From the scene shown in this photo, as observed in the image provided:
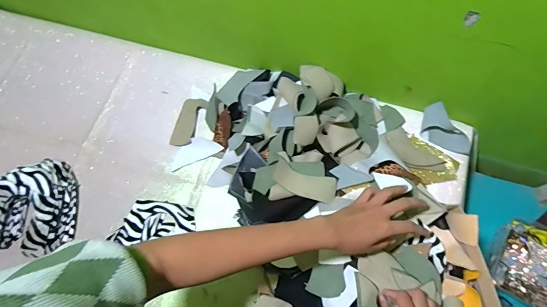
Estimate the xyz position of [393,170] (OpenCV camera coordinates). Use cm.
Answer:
(22.7, 3.2, 62.3)

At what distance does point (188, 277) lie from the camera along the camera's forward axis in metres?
0.374

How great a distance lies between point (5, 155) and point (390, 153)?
0.852 m

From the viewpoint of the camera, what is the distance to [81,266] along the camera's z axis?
0.960 feet

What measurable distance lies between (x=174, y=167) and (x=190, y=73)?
0.215 m

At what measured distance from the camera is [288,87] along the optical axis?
2.239ft

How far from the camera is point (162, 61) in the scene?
79.9 cm

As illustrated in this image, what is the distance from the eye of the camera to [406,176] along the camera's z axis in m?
0.607

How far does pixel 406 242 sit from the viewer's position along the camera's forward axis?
0.547 meters

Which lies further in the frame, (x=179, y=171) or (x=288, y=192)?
(x=179, y=171)

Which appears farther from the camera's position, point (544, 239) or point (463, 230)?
point (544, 239)

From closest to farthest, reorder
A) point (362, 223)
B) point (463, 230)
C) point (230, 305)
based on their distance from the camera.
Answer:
point (362, 223) → point (463, 230) → point (230, 305)

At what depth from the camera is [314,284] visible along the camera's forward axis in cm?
53.1

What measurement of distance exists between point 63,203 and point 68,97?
271 millimetres

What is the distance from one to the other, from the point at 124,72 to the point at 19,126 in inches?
10.56

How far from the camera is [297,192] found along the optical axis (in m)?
0.594

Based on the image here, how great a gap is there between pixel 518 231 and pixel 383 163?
0.342m

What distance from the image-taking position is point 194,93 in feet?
2.493

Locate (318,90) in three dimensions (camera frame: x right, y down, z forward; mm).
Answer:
(87, -123, 652)

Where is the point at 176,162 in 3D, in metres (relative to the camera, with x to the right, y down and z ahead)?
(-0.201, 0.019, 0.711)

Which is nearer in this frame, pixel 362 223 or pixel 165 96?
pixel 362 223

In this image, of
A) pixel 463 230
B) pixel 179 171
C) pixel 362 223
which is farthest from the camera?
pixel 179 171

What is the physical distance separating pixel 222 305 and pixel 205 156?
0.949ft
